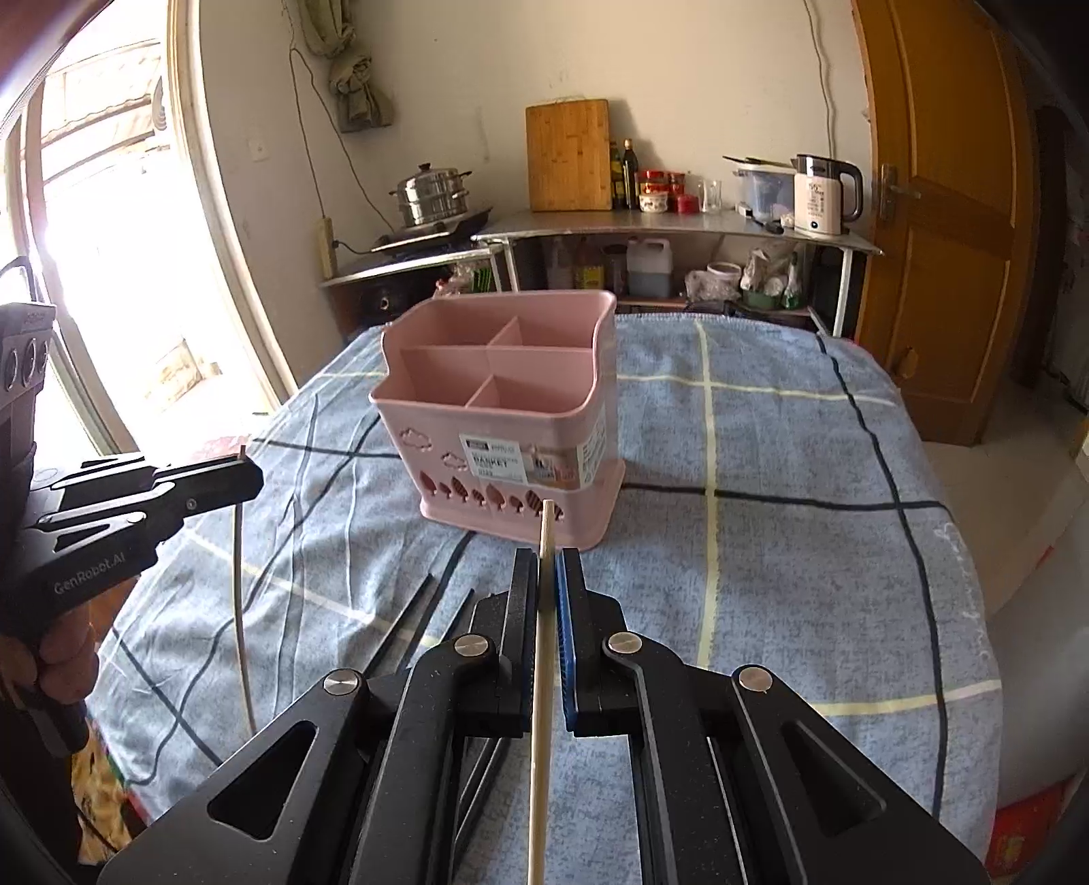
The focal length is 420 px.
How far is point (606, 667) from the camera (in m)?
0.07
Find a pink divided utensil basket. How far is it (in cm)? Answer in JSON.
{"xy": [497, 395], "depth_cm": 26.6}
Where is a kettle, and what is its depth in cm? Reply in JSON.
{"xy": [818, 188], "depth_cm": 73.8}
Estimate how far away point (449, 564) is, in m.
0.28
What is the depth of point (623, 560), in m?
0.26
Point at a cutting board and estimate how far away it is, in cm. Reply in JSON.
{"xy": [565, 133], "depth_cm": 115.7}
